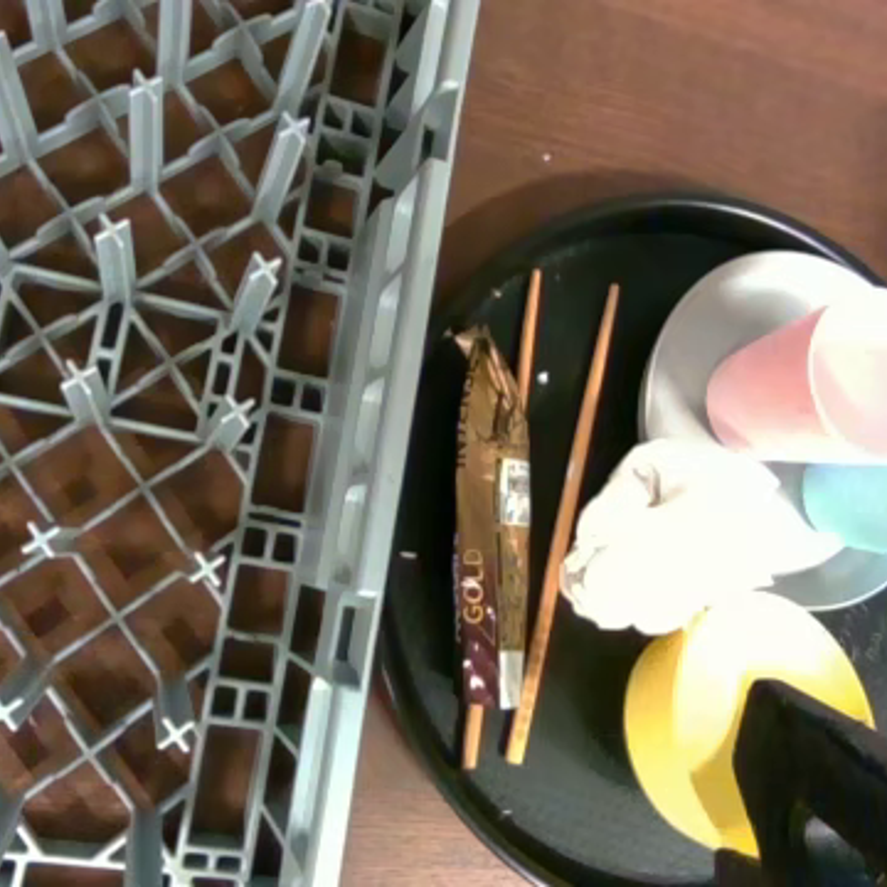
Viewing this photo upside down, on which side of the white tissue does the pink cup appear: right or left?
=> left
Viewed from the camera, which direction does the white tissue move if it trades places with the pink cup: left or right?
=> right
